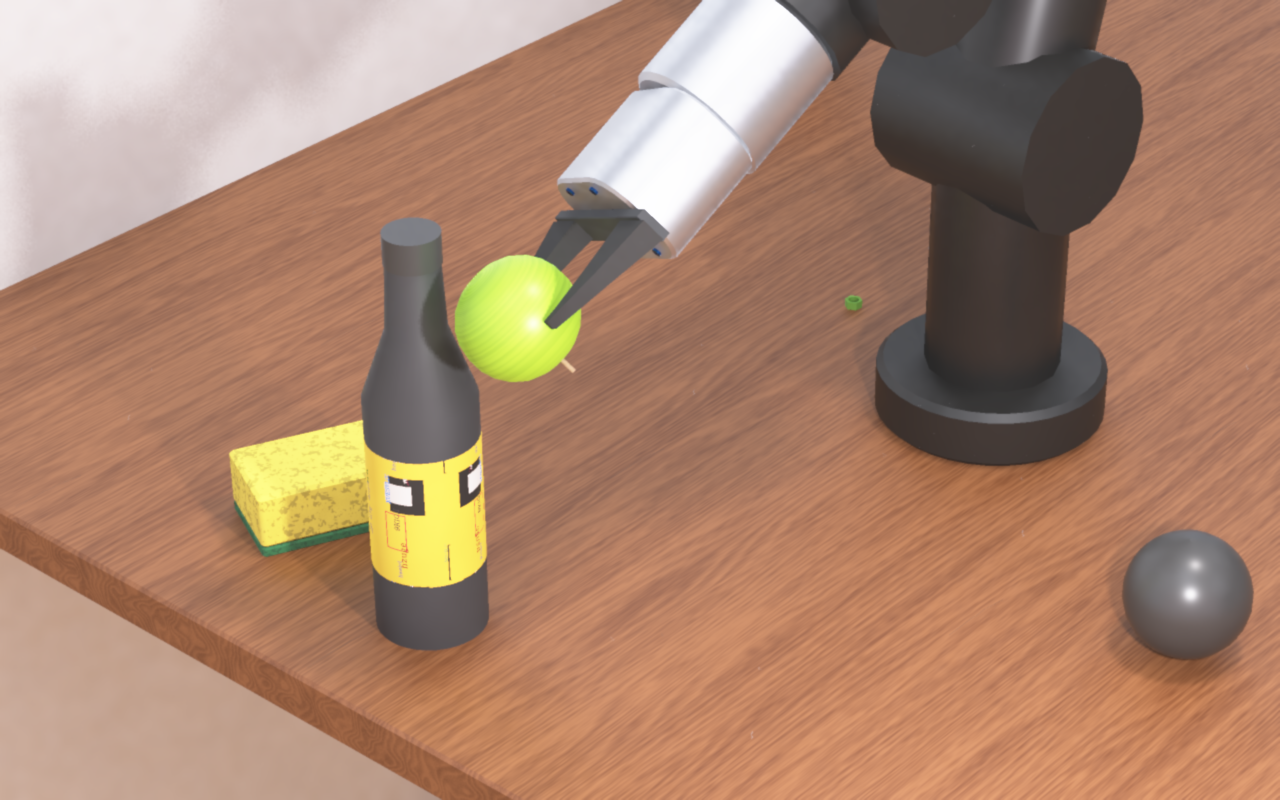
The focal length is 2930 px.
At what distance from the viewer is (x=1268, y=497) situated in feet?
5.410

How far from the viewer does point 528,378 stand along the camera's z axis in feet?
4.655

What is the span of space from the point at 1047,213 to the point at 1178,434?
0.186m

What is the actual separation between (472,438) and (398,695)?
138 millimetres

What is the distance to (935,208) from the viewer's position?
1.656 metres

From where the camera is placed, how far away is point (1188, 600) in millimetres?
1478

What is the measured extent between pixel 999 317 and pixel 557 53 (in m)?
0.618

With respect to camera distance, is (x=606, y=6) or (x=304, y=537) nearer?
(x=304, y=537)

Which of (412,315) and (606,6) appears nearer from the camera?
(412,315)

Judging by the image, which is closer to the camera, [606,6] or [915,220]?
[915,220]

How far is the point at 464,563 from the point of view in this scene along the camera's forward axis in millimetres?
1513

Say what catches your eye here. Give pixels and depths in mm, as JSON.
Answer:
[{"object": "bottle", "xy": [423, 456], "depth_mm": 1470}]

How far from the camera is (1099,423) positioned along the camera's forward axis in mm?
1707

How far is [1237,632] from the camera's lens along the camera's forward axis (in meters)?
1.494

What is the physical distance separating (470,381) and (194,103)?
548mm

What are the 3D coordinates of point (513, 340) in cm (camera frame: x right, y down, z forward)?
(-6.0, -2.8, 139.7)

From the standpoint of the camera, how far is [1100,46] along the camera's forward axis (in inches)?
85.69

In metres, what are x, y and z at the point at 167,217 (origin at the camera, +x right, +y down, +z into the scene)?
(-0.315, -0.122, 1.956)
